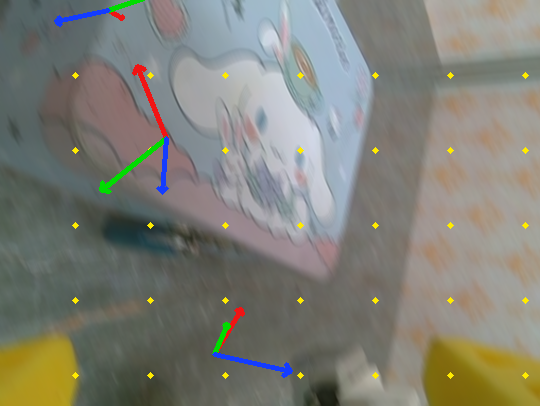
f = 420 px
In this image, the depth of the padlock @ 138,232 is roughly 17.8 cm.
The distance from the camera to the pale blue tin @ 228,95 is 14.2 cm.
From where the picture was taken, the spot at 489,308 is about 66.1 cm away.
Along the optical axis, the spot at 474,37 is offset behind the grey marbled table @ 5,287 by 56.6 cm.
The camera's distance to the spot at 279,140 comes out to 17.3 cm.
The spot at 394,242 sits 60.6 cm from the camera.
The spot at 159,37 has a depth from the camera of 11.4 cm.
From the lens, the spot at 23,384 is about 7.2 cm away.
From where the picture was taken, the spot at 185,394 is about 24.9 cm away.
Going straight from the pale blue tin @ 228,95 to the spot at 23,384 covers 10.3 cm.
